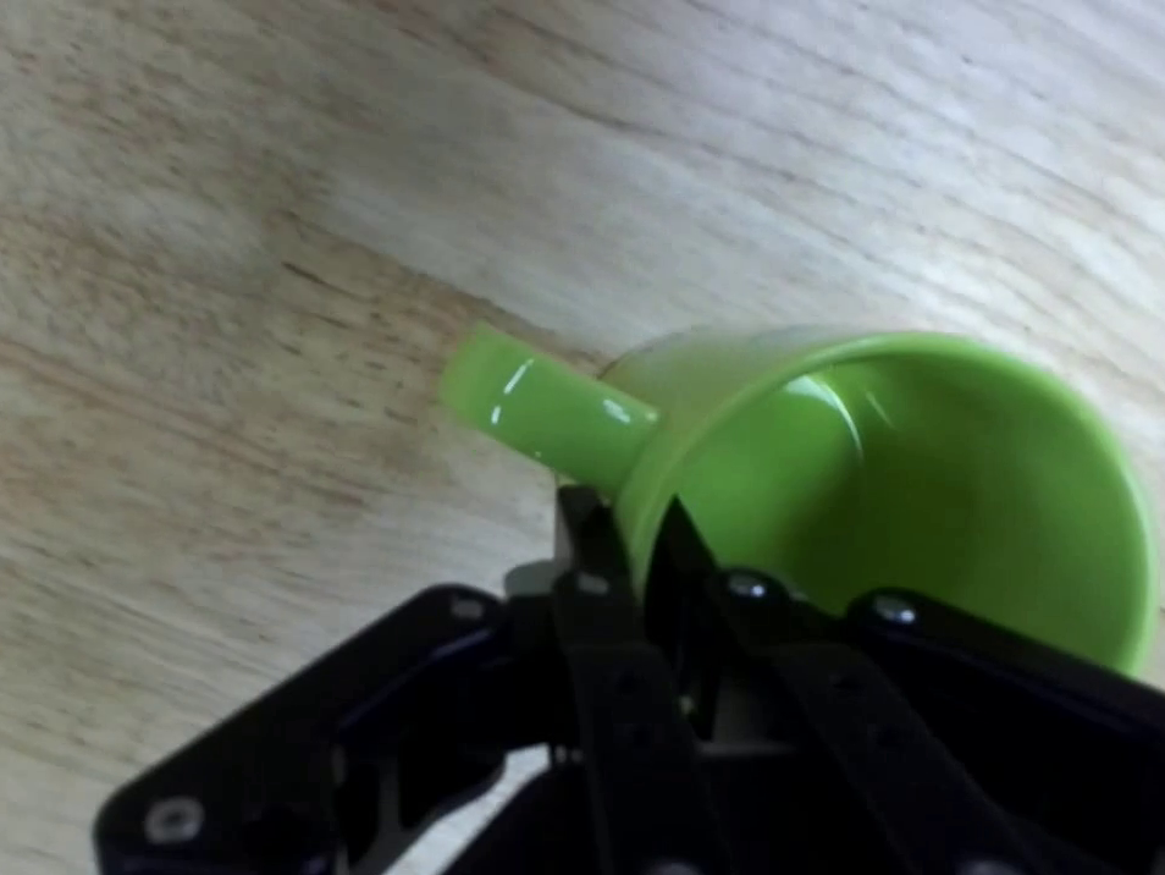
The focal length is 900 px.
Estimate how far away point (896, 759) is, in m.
0.086
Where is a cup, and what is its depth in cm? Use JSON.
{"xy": [969, 490], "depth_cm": 19.2}
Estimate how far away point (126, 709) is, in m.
0.242
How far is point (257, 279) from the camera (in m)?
0.225
